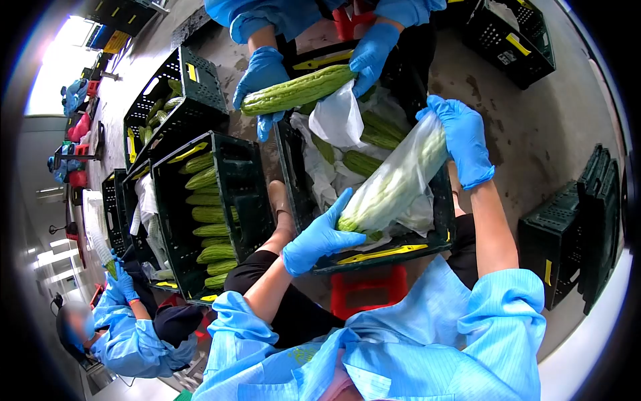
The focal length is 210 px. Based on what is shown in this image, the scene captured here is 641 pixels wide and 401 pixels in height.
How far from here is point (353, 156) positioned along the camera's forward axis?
0.62 meters

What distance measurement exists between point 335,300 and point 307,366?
46.5 cm

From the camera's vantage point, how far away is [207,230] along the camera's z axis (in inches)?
30.00

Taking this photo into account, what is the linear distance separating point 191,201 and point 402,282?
0.92m

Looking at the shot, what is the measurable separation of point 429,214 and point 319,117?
0.43 m

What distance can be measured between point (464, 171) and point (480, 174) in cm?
2.5

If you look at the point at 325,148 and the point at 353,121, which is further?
the point at 325,148

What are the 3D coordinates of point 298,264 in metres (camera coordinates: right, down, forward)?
(-0.047, 0.106, 0.342)

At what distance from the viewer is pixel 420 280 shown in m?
0.41

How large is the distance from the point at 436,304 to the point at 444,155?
0.932ft

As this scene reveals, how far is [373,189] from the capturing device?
32.5 cm

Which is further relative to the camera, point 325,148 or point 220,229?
point 220,229

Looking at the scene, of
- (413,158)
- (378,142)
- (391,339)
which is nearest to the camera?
(413,158)

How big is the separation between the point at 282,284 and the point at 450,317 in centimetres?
33.4

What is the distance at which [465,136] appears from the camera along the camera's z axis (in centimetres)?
21.4

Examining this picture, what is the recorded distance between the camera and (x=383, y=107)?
24.60 inches

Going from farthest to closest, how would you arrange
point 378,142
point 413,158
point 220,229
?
point 220,229
point 378,142
point 413,158

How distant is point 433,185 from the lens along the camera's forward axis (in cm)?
56.8

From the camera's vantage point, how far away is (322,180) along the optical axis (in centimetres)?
59.3

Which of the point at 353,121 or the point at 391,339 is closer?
the point at 353,121

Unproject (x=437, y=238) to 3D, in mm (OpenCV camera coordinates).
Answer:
(313, 100, 509)

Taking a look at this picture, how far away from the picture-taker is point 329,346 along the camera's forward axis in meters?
0.23

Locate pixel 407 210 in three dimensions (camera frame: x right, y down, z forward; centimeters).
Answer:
(25.0, 2.2, 59.0)
